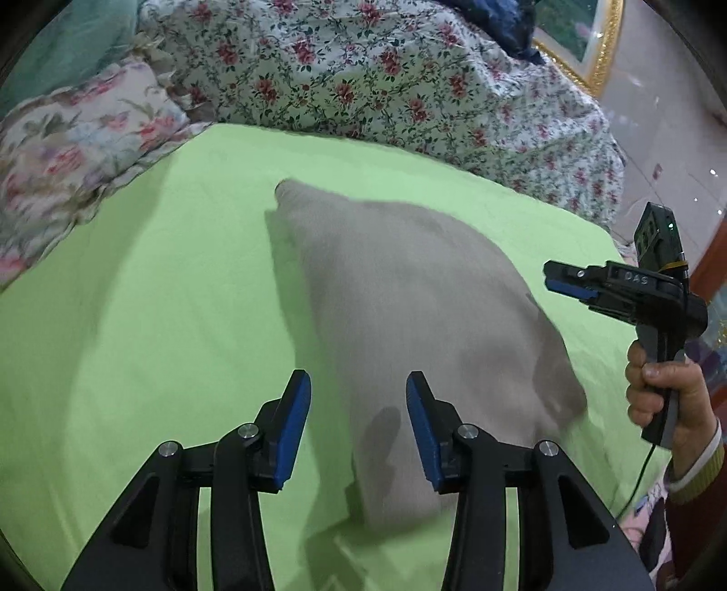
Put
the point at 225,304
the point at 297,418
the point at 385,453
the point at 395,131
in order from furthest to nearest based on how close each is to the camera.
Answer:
the point at 395,131, the point at 225,304, the point at 385,453, the point at 297,418

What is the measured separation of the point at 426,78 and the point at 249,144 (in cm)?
34.2

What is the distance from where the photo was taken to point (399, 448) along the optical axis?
0.137m

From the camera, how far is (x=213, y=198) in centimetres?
29.6

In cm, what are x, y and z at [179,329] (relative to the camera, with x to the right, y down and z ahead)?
(-14.3, 1.9, 19.1)

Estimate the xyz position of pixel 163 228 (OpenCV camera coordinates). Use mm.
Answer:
(-217, -86, 251)

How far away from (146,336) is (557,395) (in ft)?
1.169

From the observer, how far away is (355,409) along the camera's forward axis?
0.488 ft

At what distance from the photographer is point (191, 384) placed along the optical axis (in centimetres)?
16.9

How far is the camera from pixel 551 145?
516 millimetres

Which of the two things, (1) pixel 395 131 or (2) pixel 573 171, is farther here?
(2) pixel 573 171

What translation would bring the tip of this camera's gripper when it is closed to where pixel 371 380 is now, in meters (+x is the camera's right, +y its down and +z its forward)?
(0.008, 0.007, 0.021)

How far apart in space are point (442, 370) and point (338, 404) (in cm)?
7.7

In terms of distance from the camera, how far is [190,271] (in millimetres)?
228

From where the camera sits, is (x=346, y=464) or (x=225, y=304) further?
(x=225, y=304)

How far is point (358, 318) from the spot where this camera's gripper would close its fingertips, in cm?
4.6

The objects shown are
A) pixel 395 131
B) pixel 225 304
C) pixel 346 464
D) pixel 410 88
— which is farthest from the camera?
pixel 395 131

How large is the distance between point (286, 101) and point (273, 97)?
0.027 metres

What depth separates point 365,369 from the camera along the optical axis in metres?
0.155

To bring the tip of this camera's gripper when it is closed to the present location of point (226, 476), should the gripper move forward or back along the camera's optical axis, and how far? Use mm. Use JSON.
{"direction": "back", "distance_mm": 78}

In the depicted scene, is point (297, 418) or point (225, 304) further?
point (225, 304)

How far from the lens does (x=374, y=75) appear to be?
0.363m

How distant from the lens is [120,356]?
0.159 metres

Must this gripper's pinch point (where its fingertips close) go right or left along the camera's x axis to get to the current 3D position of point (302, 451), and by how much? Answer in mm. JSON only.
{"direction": "left", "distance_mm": 36}

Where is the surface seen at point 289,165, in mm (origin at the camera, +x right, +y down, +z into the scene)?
(-100, -204, 366)

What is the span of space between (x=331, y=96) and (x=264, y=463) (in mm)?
520

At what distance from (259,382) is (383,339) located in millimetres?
95
